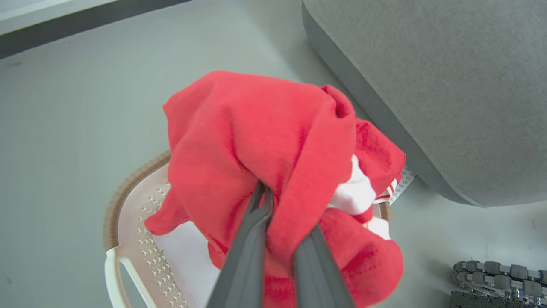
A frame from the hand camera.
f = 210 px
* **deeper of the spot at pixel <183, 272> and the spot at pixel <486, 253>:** The spot at pixel <486, 253>
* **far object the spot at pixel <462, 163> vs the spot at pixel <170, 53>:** The spot at pixel <170, 53>
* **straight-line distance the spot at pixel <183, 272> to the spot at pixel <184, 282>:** 0.5in
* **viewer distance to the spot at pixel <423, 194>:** 19.2in
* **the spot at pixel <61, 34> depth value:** 14.9in
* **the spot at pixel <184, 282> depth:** 10.6in
